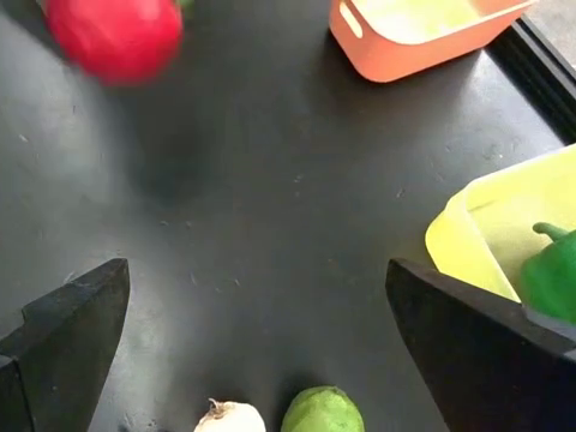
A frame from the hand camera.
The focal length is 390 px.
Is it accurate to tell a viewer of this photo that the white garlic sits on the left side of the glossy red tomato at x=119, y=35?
no
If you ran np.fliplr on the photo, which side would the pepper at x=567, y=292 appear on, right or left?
left
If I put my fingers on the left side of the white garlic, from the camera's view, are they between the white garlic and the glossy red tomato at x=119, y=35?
yes
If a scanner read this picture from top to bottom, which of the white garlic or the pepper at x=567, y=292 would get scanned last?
the white garlic
